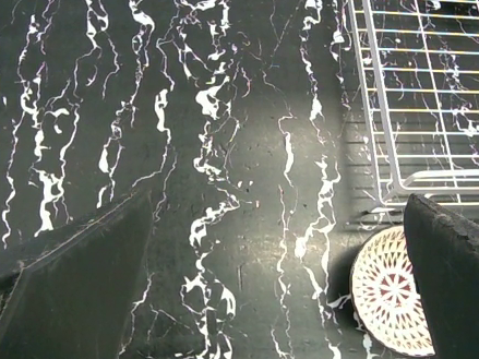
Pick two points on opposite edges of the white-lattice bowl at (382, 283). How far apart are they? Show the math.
Actual span ~ 10.0 cm
Edge pixels: (371, 238), (400, 353)
Span in the image = sqrt((400 - 371)**2 + (353 - 238)**2) = 119 px
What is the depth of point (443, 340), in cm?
11.4
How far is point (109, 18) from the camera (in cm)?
52.1
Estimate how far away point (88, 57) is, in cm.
49.7
